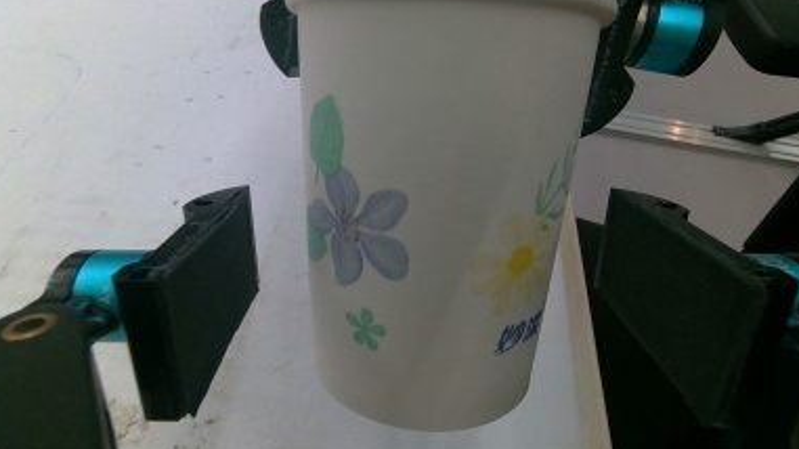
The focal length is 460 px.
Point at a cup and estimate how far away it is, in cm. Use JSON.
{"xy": [435, 208], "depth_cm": 7.3}
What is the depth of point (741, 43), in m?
0.299
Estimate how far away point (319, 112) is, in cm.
8.8
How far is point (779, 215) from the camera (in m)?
0.401
